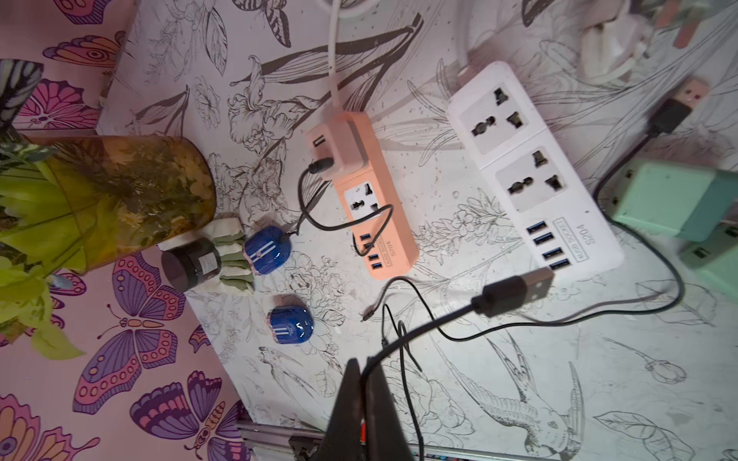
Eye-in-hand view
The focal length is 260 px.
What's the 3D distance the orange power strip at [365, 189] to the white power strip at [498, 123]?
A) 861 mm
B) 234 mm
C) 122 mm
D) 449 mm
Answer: C) 122 mm
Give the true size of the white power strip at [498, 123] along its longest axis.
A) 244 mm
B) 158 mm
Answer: B) 158 mm
